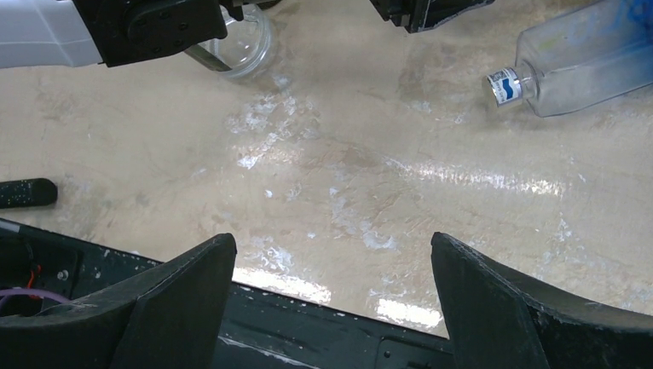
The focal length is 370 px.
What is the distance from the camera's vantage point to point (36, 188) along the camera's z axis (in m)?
0.513

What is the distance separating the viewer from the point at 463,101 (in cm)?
37.4

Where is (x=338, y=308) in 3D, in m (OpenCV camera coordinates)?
(0.013, 0.132, 0.389)

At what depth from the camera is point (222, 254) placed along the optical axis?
5.27 inches

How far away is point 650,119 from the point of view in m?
0.322

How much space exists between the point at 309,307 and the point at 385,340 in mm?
88

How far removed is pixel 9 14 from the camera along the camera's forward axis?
19.1 cm

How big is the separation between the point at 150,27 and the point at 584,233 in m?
0.378

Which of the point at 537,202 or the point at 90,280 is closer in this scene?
the point at 537,202

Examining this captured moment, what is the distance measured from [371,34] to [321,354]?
350mm

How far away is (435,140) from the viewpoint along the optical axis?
37.9cm

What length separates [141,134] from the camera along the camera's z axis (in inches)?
19.59

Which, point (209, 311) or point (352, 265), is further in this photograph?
point (352, 265)

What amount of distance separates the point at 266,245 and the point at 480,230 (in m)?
0.230

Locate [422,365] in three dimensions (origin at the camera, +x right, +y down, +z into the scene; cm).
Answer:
(9.2, 17.4, 34.8)

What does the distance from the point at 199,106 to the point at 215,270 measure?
390 millimetres

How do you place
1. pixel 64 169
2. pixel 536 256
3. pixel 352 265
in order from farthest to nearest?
pixel 64 169, pixel 352 265, pixel 536 256

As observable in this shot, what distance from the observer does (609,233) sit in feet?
1.055

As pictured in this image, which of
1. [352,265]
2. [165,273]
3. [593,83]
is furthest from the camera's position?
[352,265]

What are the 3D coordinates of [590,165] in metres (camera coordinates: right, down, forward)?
(0.242, -0.017, 0.332)

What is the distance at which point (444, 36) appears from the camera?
387 millimetres

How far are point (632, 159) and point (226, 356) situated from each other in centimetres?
45.4

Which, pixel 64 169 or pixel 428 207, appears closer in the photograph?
pixel 428 207
